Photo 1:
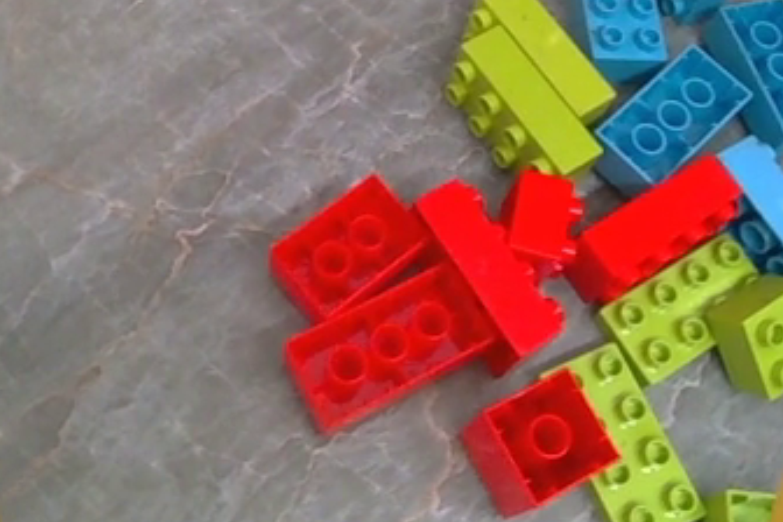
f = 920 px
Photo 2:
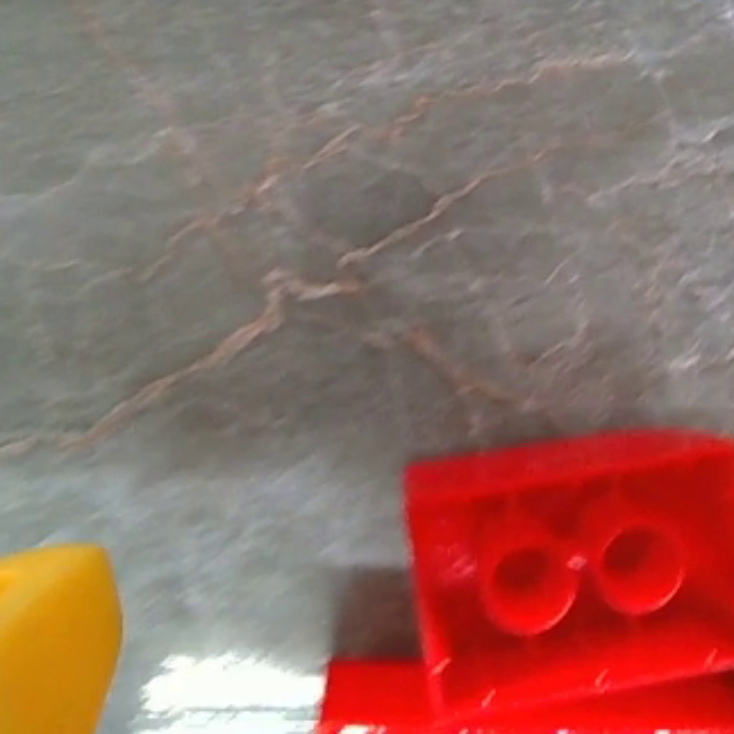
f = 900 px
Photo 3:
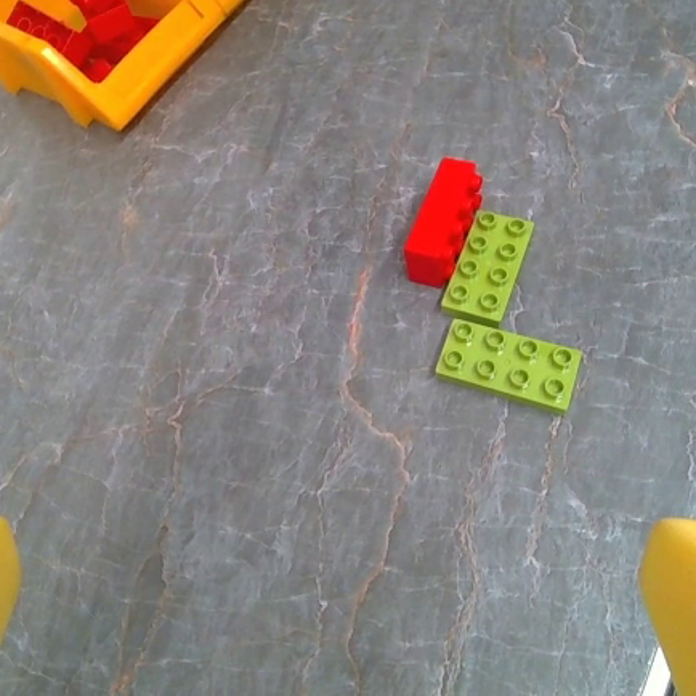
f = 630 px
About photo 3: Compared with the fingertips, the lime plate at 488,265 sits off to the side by 3 in to the right.
